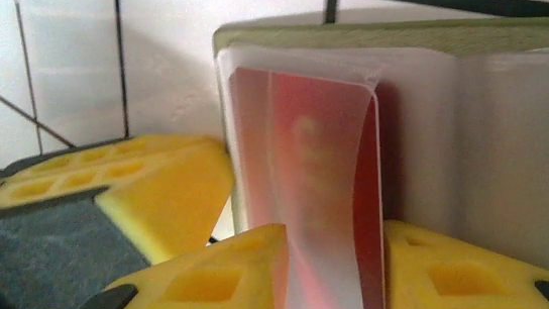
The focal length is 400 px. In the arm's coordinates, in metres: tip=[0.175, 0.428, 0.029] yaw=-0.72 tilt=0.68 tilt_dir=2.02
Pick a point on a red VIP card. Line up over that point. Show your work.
Red VIP card: pixel (306, 130)
Spot straight below the gripper: (344, 234)
Gap right in the image ≈ -0.012 m
Gap up in the image ≈ 0.024 m
Image right, in the arm's axes = (cos(yaw), sin(yaw)) = (cos(-0.72), sin(-0.72)) = (0.752, -0.659)
Image up, in the arm's axes = (-sin(yaw), cos(yaw)) = (0.659, 0.752)
Move = gap right × image right + gap up × image up = -0.012 × (0.752, -0.659) + 0.024 × (0.659, 0.752) = (0.007, 0.026) m
New position = tip + move = (0.175, 0.428) + (0.007, 0.026) = (0.182, 0.454) m
Length of the move = √(0.007² + 0.026²) = 0.027 m
Lined up before the move (within 0.02 m)? 0.027 ≥ 0.02, so no
